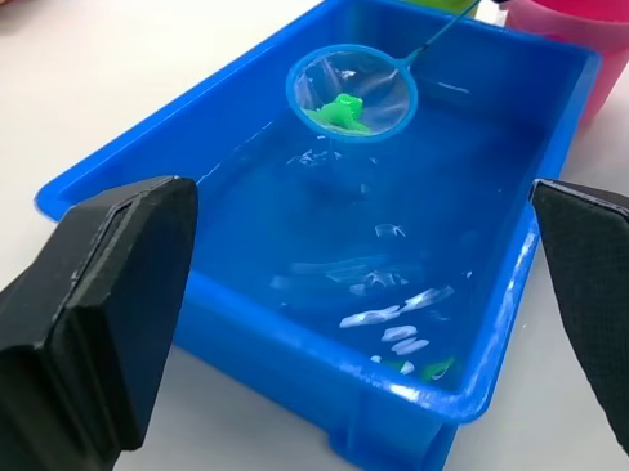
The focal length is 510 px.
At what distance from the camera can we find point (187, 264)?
9.4cm

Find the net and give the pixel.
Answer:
(351, 95)

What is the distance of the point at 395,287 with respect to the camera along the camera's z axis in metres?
0.262

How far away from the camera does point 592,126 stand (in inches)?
15.55

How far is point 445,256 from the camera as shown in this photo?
0.276 metres

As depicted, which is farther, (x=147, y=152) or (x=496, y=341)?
(x=147, y=152)

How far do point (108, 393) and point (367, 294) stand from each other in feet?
0.658

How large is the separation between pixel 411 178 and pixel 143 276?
0.876ft

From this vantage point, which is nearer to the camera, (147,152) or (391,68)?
(147,152)

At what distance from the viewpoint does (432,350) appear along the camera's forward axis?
0.236m

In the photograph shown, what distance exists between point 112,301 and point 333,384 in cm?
13.1

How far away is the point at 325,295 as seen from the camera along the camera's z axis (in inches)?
10.20

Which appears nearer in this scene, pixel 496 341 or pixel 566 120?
pixel 496 341

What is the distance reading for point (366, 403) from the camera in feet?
0.583

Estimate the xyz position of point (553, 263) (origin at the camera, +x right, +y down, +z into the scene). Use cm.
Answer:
(4.4, 0.5, 9.1)

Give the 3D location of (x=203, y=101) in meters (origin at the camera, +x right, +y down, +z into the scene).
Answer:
(-0.061, -0.073, 0.277)

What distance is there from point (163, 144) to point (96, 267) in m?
0.212

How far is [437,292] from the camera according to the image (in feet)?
0.852
